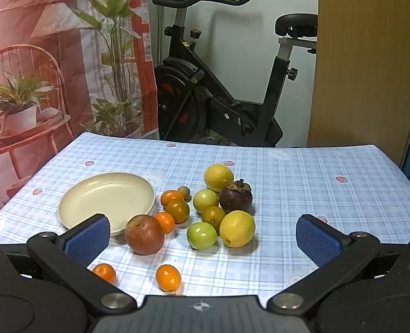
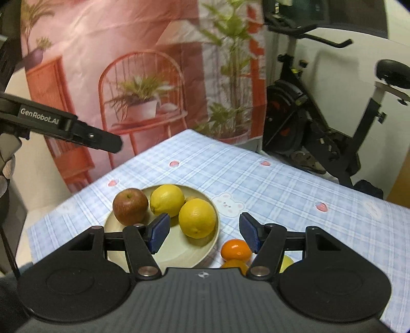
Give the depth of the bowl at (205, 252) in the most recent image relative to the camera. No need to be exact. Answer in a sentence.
The bowl at (205, 252) in the most recent image appears at a camera distance of 244 millimeters.
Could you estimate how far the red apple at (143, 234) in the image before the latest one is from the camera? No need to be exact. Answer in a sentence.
The camera sees the red apple at (143, 234) in the image before the latest one at a depth of 425 millimeters.
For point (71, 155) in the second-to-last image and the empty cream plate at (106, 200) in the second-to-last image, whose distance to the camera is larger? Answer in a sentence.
Between the empty cream plate at (106, 200) in the second-to-last image and point (71, 155) in the second-to-last image, the one that lies farther from the camera is point (71, 155) in the second-to-last image.
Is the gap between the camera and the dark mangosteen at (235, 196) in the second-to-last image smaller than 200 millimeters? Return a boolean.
False
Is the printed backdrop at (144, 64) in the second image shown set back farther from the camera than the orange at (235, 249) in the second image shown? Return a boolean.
True
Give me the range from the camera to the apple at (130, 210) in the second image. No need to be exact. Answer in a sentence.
Relative to the camera, the apple at (130, 210) in the second image sits at a depth of 285 millimeters.
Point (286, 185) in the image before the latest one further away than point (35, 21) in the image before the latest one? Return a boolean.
False
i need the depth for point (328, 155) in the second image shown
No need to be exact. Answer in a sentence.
Point (328, 155) in the second image shown sits 871 millimeters from the camera.
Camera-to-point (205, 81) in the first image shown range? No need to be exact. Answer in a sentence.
The range from the camera to point (205, 81) in the first image shown is 1391 millimeters.
